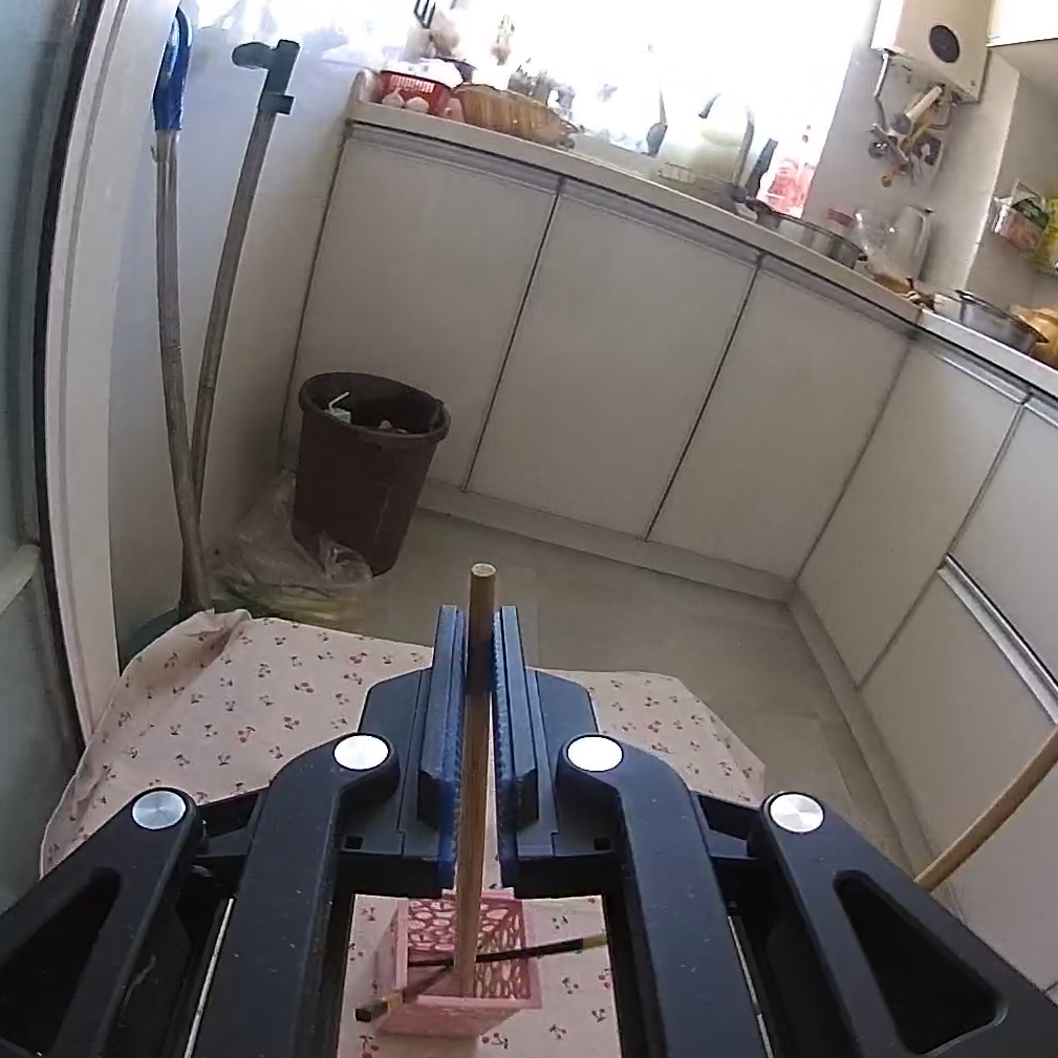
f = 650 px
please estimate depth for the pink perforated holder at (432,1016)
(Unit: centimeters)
Roughly 25.7 centimeters from the viewpoint.

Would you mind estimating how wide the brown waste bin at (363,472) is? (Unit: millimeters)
Looks like 213 millimeters.

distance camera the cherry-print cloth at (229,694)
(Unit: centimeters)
Somewhere near 50.2 centimeters.

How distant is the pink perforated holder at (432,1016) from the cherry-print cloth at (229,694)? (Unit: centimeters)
Around 32.7 centimeters, point to point.

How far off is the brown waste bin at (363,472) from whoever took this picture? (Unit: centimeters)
100.1 centimeters.

